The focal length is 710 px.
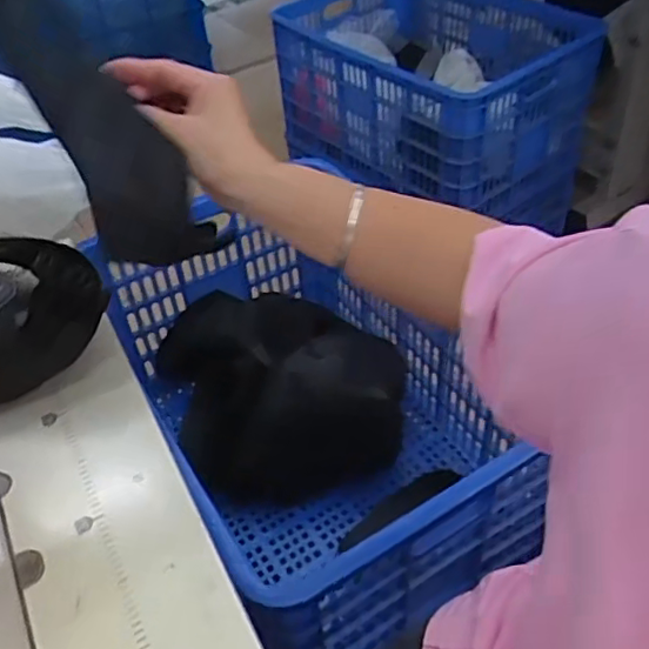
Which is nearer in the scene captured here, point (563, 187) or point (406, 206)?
point (406, 206)

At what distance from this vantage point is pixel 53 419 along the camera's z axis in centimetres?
52.6

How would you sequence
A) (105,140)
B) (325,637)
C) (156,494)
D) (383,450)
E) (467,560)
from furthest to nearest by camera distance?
(383,450)
(467,560)
(325,637)
(156,494)
(105,140)

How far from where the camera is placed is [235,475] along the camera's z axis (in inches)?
36.97

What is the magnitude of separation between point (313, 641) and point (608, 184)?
1292mm

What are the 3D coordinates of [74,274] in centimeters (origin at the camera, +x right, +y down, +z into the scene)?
(-18.2, -3.6, 51.3)

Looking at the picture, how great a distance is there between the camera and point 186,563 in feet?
1.433

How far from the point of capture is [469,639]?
1.748 ft

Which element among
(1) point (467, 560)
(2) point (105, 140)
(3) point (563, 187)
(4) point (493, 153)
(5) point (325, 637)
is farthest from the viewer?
(3) point (563, 187)

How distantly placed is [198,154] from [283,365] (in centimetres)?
56.6

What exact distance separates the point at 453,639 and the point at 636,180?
4.643 feet

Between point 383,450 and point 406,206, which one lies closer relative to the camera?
point 406,206

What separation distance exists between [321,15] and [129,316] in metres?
0.880

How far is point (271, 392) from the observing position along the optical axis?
0.958 m

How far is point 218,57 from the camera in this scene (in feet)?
8.879

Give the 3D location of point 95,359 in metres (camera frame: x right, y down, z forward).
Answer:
(-0.178, 0.027, 0.549)

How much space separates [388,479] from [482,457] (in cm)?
13.1

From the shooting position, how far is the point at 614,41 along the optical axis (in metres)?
1.318

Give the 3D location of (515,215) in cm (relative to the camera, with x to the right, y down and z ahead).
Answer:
(38.9, -22.2, 144.3)

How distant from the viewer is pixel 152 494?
0.472m

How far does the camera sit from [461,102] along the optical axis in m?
1.154

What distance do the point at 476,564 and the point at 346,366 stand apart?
1.111 ft

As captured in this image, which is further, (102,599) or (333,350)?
(333,350)
